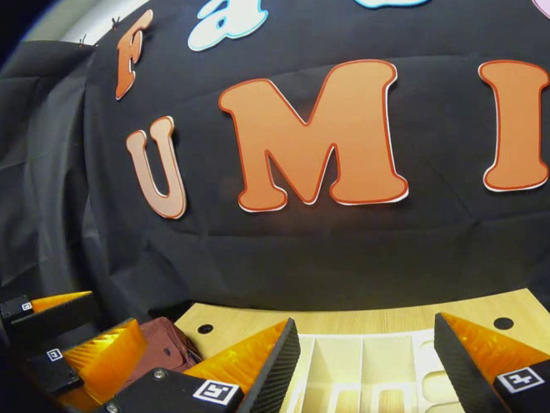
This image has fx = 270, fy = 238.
Question: Please report the distance between the lens and the surface at (547, 264).
Answer: 0.391 m.

Question: the depth at the surface at (351, 27)?
Answer: 0.407 m.

Question: Find the distance between the surface at (437, 200) and the camera.
Answer: 0.461 m.

Question: Report the depth value at the surface at (428, 391).
Answer: 0.243 m.

Question: How far is the surface at (500, 172) from me, looking through this camera?
Answer: 0.378 m.

Question: Compute the norm of the vector from the surface at (500, 172) to the surface at (437, 200).
Answer: 0.149 m.

Question: I'm wondering how far the surface at (428, 391) is from the surface at (533, 265).
Answer: 0.486 m.

